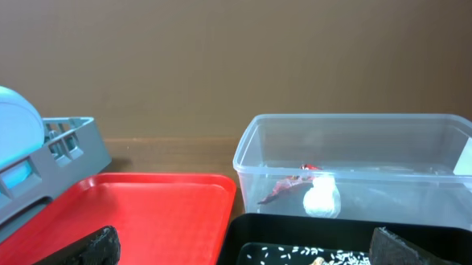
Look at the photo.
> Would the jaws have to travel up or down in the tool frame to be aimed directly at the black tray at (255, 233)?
Down.
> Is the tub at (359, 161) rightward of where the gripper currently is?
Yes.
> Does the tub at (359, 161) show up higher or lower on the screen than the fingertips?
Higher.
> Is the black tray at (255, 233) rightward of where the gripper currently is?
Yes.
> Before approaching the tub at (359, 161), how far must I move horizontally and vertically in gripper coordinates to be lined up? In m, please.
Right 0.200 metres, down 0.145 metres.
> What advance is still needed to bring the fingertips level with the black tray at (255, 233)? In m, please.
0.181 metres.
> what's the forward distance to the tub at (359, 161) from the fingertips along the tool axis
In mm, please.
332 millimetres.
